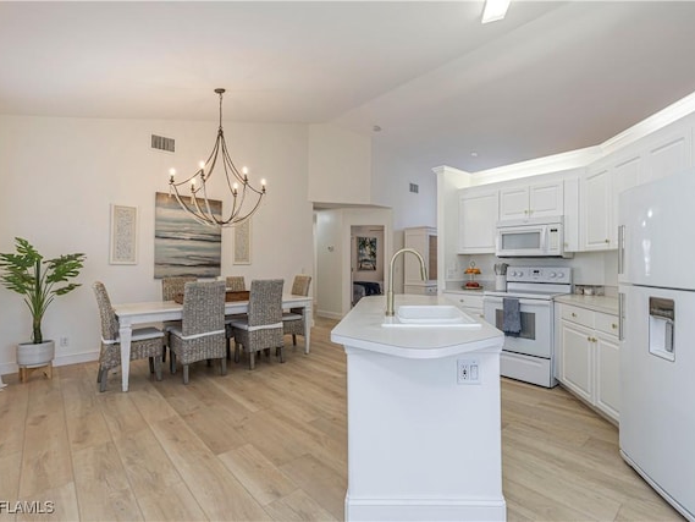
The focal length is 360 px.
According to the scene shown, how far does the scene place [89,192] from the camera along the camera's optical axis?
4308 millimetres

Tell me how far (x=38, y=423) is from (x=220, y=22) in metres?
3.20

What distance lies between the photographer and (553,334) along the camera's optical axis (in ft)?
10.5

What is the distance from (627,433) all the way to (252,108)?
4.89 metres

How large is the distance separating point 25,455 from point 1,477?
0.79ft

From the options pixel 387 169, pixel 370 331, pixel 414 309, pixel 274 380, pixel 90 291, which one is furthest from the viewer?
pixel 387 169

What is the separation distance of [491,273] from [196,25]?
392 cm

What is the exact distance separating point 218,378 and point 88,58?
303 cm

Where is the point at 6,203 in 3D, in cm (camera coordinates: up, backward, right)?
(60, -389, -357)

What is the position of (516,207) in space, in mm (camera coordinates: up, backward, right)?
(601, -3926, 1891)

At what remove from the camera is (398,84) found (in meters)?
4.07

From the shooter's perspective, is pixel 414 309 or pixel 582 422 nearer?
pixel 414 309

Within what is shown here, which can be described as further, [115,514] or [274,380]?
[274,380]

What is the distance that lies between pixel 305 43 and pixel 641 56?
10.0ft

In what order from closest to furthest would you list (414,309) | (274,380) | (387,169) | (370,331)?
(370,331), (414,309), (274,380), (387,169)

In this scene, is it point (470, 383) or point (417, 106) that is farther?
point (417, 106)

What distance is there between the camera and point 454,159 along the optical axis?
6933 millimetres

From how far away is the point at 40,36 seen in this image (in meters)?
2.61

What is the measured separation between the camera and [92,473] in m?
2.04

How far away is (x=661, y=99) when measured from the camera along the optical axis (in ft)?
12.7

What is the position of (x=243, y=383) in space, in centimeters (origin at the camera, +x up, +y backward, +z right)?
(-120, -355, -101)

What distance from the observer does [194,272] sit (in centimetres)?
499

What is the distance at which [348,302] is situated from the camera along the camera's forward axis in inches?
289
